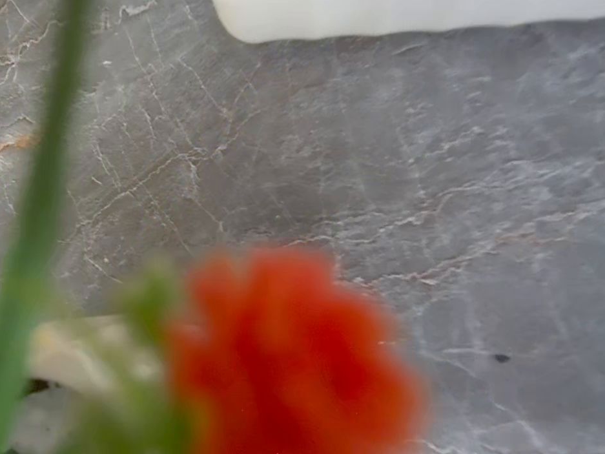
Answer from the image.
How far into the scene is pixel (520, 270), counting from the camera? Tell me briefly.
About 16.1 cm from the camera.

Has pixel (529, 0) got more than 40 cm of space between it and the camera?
nope

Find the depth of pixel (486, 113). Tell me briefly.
Roughly 16.9 cm.

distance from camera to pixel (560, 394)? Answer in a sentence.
It's 15.6 cm away.

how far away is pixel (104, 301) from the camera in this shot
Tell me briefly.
Depth: 15.8 cm.

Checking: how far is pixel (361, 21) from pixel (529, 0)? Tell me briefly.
Best guess: 4.7 cm.

